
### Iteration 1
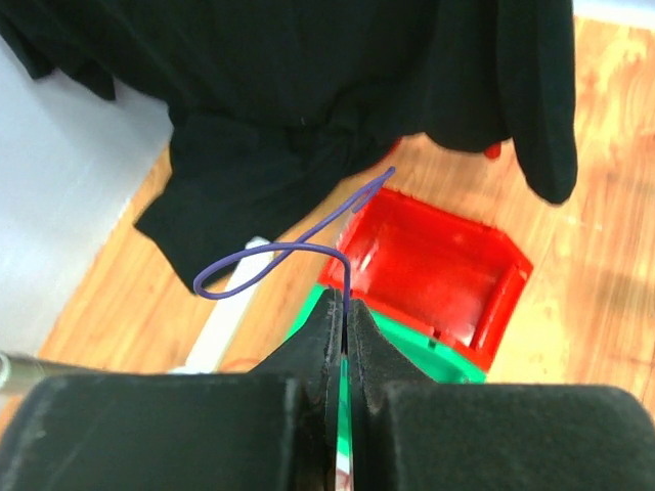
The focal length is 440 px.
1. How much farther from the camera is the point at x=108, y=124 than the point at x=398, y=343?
13.4 cm.
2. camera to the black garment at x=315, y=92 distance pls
39.8 cm.
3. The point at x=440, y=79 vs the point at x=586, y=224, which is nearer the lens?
The point at x=440, y=79.

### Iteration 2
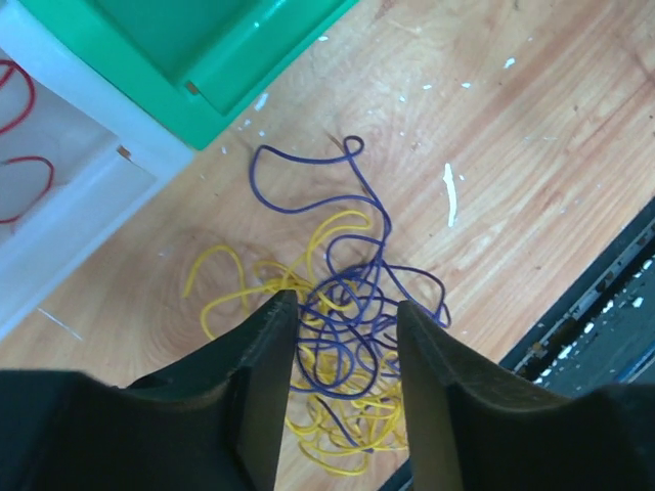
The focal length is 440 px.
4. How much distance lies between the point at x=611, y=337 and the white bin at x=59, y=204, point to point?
33.4 cm.
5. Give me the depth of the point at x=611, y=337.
29.9 cm.
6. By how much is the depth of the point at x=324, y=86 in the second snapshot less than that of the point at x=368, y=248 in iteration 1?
30.1 cm.
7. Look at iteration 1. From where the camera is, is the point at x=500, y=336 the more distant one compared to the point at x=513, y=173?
No.
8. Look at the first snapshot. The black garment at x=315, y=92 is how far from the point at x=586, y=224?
32.3 cm.
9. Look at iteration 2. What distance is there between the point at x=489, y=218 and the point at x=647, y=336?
17.6 cm.
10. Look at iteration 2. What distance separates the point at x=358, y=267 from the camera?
22.8 cm.
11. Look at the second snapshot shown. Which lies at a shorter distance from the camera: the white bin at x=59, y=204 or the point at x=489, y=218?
The white bin at x=59, y=204.
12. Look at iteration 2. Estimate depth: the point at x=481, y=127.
22.4 cm.
